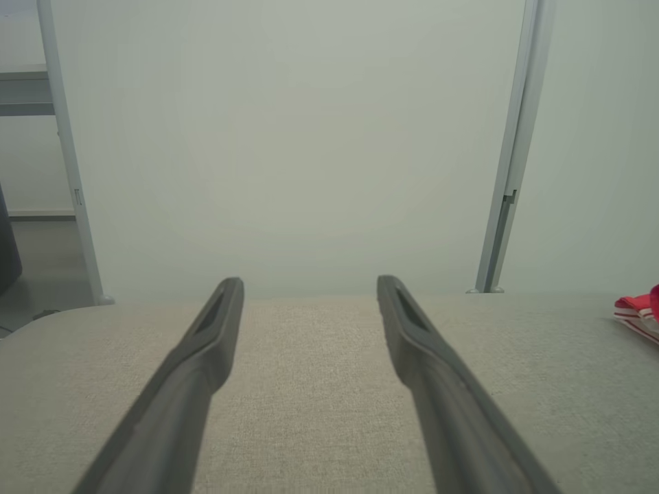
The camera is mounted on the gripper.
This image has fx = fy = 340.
Can you see whether pixel (607,295) or pixel (495,117) is farther from the camera?
Options: pixel (495,117) | pixel (607,295)
pixel (495,117)
Can you see whether pixel (636,395) or pixel (237,228) is farther from the camera?
Options: pixel (237,228) | pixel (636,395)
pixel (237,228)
Work out how far pixel (491,52) is from the camera's viewpoint.
Options: 745 millimeters | 451 millimeters
745 millimeters
Check whether the distance from the camera to pixel (366,130) exceeds 300 millimeters.
Options: No | Yes
Yes
Find the real distance, not the image one, between pixel (366,130) and pixel (491,52).
Options: 2964 millimeters | 1405 millimeters | 666 millimeters | 316 millimeters
316 millimeters
distance from camera to pixel (444,180)?
Options: 548 millimeters | 809 millimeters
809 millimeters
